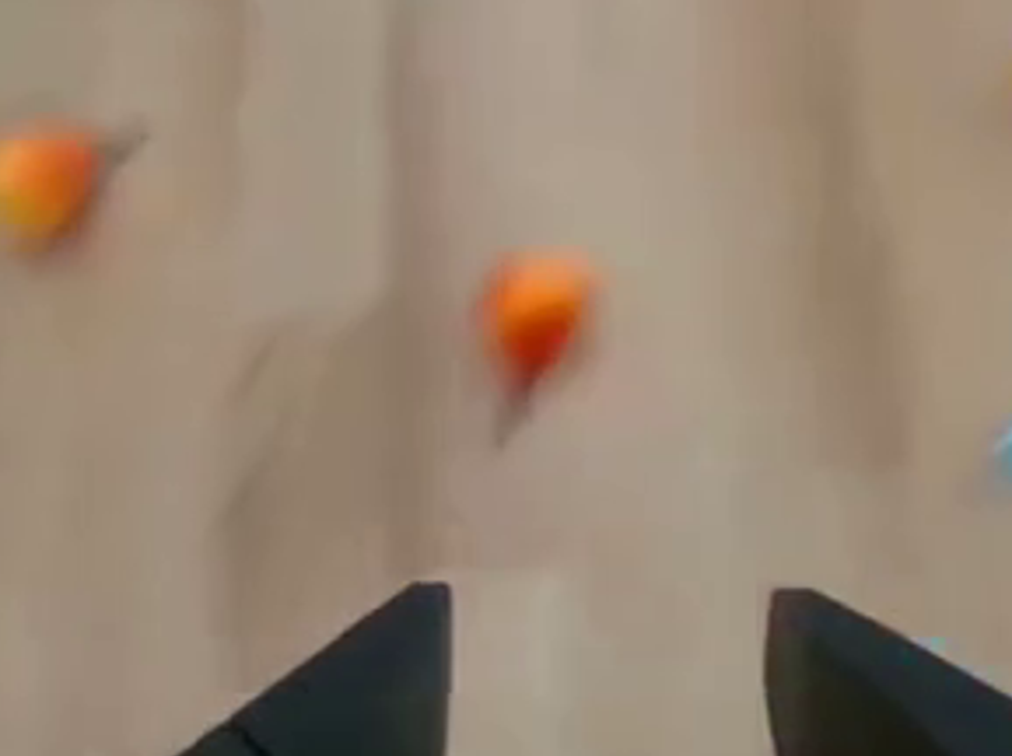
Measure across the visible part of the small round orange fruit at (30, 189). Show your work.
True size ≈ 3.6 cm
Opposite edges: (8, 235), (62, 126)
Size in the image = √((62 − 8)² + (235 − 126)²) = 122 px
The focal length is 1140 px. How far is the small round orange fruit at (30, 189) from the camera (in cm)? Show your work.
Distance = focal length × true size ÷ size in the image = 1140 × 3.6 ÷ 122 = 33.6 cm
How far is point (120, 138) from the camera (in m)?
0.354
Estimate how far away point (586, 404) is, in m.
0.310
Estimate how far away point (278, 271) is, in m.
0.333
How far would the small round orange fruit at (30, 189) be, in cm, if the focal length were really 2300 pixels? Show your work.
Distance = focal length × true size ÷ size in the image = 2300 × 3.6 ÷ 122 = 67.9 cm
